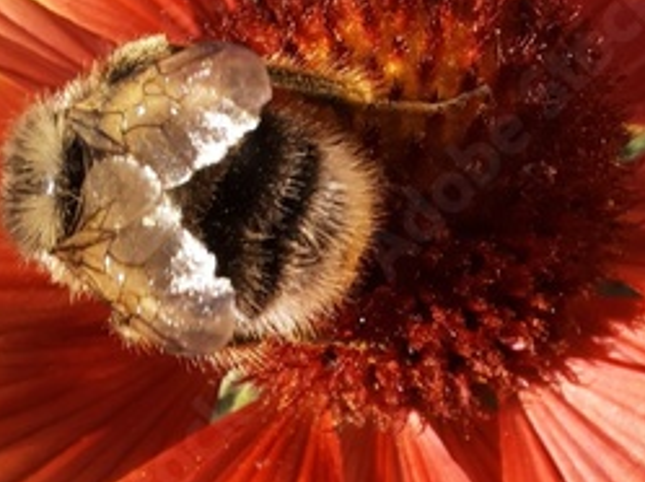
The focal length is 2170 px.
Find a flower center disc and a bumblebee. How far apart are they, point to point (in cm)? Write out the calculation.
Flower center disc: pixel (449, 174), depth ~ 9.5 cm
Bumblebee: pixel (190, 198), depth ~ 8.2 cm
Gap in the image plane ~ 1.0 cm
Depth gap = 9.5 - 8.2 = 1.3 cm
Total distance = sqrt(gap in the image plane**2 + depth gap**2) = sqrt(1.0**2 + 1.3**2) = 1.6 cm
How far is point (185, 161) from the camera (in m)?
0.082
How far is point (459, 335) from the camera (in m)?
0.099
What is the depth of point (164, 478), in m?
0.099
